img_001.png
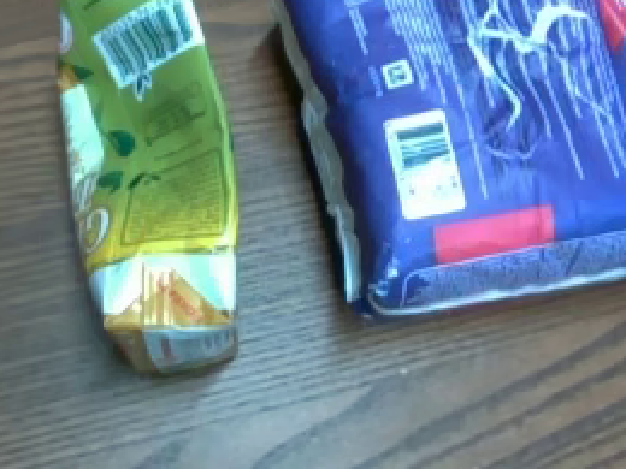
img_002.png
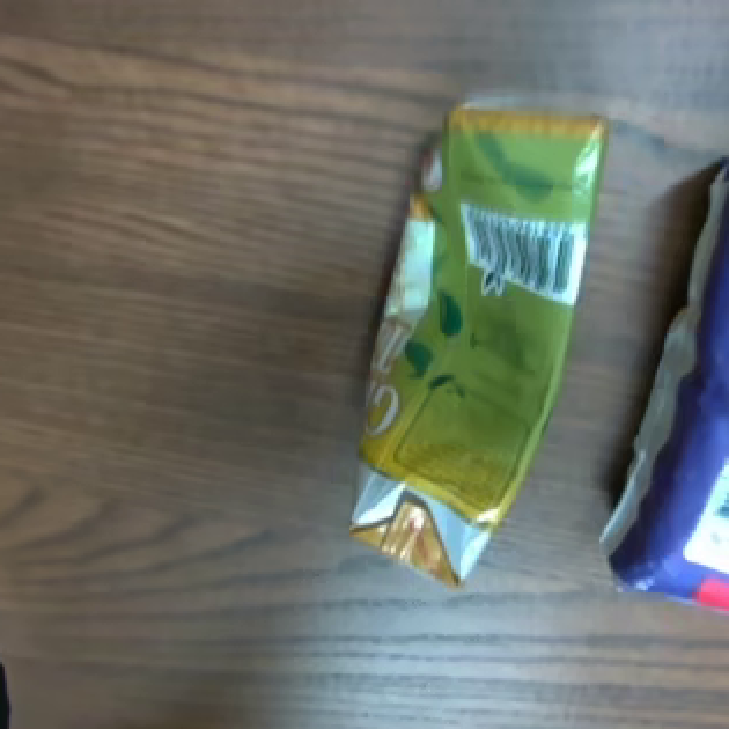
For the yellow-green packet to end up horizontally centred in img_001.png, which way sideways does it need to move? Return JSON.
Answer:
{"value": "right"}
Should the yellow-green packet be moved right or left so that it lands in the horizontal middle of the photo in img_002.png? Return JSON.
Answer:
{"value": "left"}
